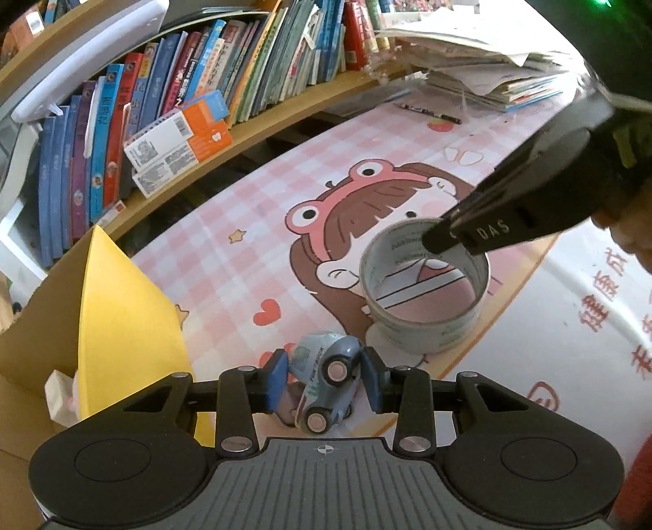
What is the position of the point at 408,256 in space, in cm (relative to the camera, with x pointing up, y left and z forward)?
(1.9, -6.1, 22.3)

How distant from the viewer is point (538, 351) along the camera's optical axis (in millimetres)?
170

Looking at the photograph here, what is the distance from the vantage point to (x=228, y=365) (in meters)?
0.224

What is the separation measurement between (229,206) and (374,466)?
349 mm

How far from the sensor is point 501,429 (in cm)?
5.8

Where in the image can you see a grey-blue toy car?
[322,367]

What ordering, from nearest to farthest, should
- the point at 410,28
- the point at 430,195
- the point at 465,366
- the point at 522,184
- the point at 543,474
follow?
the point at 543,474 → the point at 522,184 → the point at 465,366 → the point at 430,195 → the point at 410,28

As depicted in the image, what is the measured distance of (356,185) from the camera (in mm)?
316

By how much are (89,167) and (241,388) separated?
43.1 cm

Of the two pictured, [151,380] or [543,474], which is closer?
[543,474]

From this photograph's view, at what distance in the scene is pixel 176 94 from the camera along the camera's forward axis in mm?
329

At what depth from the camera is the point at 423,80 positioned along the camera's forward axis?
0.442 metres

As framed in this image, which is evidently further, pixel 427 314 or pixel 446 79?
pixel 446 79

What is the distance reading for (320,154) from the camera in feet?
1.227

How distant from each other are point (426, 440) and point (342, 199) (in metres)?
0.274

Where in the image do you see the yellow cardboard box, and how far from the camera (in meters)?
(122, 310), 0.168 meters

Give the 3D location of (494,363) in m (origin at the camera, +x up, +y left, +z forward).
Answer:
(-0.055, -0.111, 0.175)

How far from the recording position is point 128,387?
0.130 m

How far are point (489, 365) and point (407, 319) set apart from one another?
6.8cm
